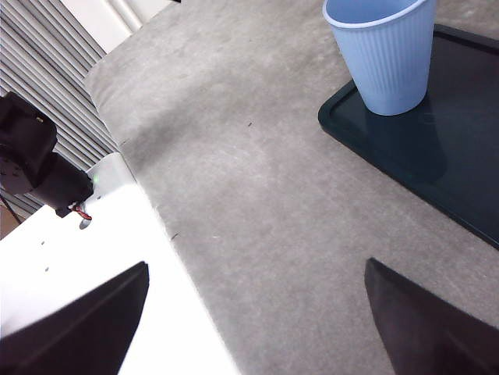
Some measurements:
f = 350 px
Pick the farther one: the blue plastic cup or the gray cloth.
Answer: The more distant is the gray cloth.
